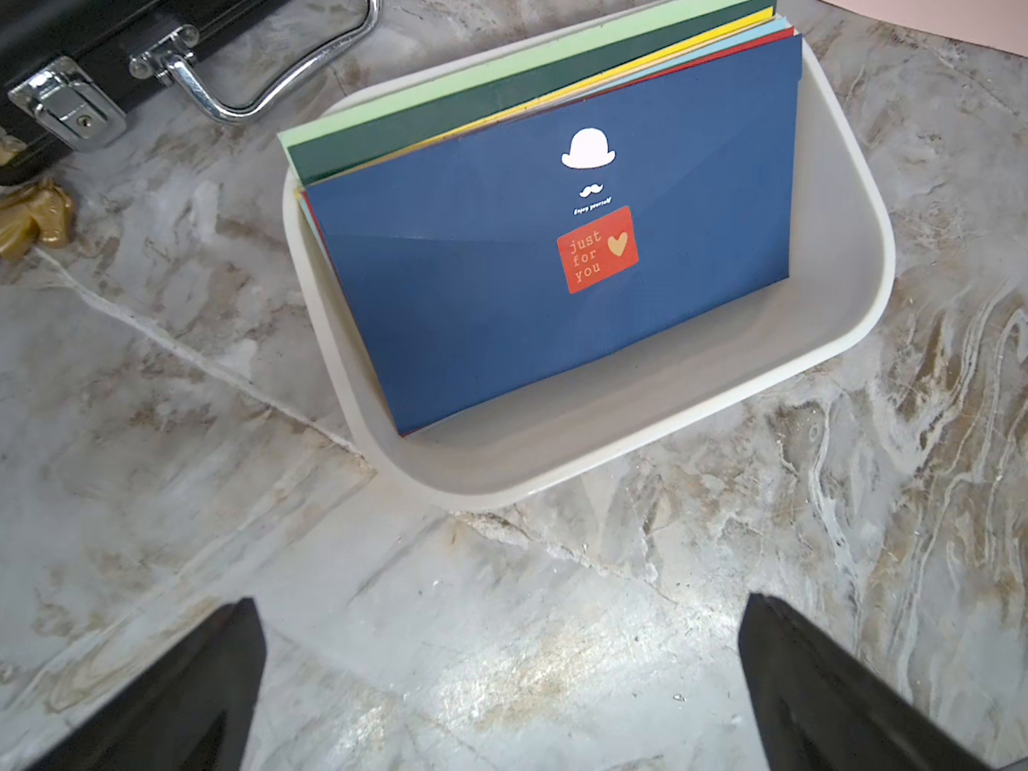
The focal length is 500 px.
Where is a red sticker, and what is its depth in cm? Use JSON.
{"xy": [598, 248], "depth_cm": 22.5}
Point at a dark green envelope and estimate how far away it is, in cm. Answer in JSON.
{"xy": [493, 98], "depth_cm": 20.3}
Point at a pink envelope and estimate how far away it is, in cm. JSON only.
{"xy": [957, 18], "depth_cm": 32.5}
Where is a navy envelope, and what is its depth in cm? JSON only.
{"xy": [493, 311], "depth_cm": 21.8}
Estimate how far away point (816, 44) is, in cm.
31.0
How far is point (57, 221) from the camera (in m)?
0.235
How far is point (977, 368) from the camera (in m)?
0.289
